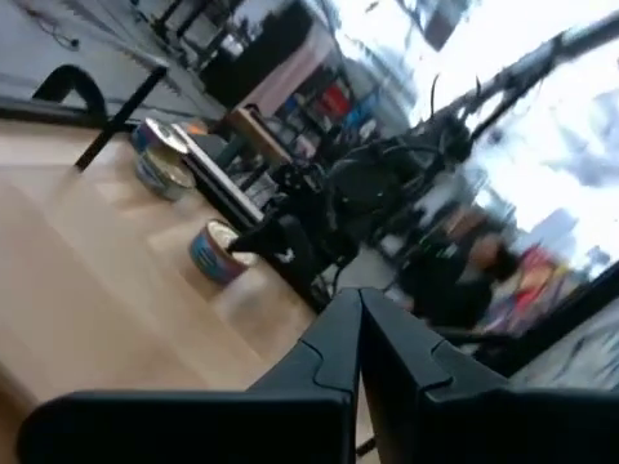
point (325, 45) distance from lens - 285.7 cm
point (32, 357) camera distance - 23.5 cm
estimated depth of point (404, 355) - 6.8 cm
measured distance point (325, 45) to point (404, 355) - 307.6 cm
point (596, 147) z-depth - 271.8 cm
camera depth of point (63, 360) - 24.9 cm
